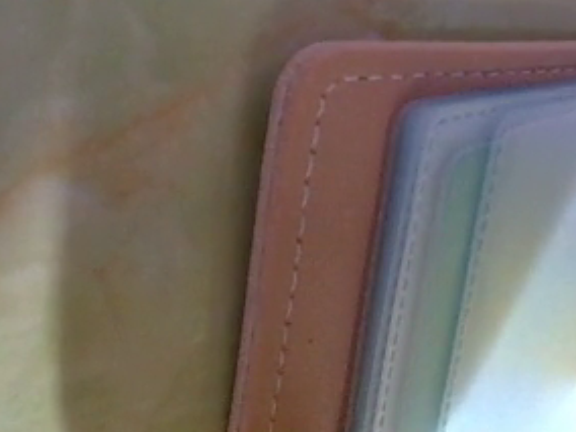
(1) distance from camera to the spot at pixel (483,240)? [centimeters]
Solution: 9.3cm
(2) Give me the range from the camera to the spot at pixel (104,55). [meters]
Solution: 0.061m
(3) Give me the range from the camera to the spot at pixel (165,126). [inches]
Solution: 2.6in
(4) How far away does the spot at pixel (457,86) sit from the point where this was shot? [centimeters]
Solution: 8.4cm
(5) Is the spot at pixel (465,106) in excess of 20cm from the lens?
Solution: no
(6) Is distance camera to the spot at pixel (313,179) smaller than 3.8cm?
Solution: no
